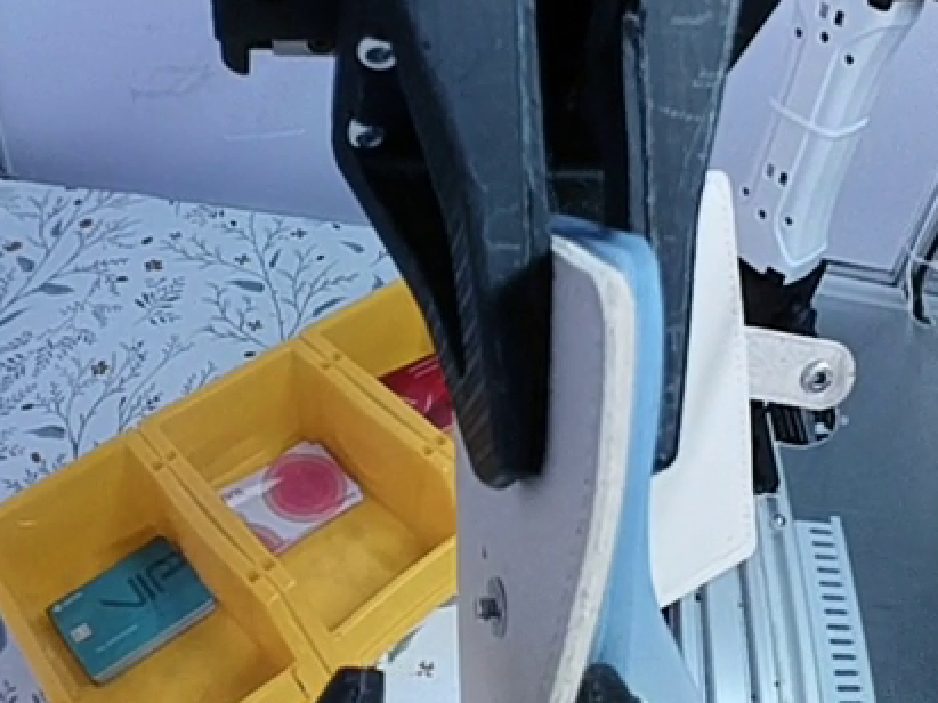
Trimming the image from the top edge downward, which of the red circle at (304, 485) or the teal credit card at (151, 599) stays visible longer?
The teal credit card
Would denying that the red circle at (304, 485) is to the right of the teal credit card at (151, 599) be a mistake?
Yes
With col = int(2 * x / width), which index would the red circle at (304, 485) get, column 0 or column 1?
Column 0
